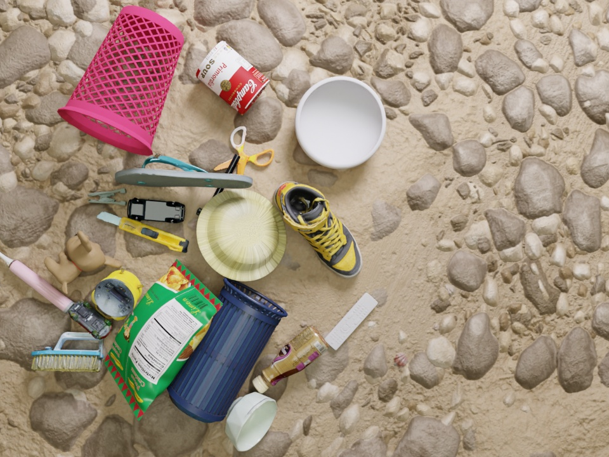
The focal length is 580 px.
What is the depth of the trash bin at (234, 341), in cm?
111.4
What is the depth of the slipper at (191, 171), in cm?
110.5
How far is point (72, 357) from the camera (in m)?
1.114
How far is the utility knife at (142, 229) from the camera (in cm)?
116.0
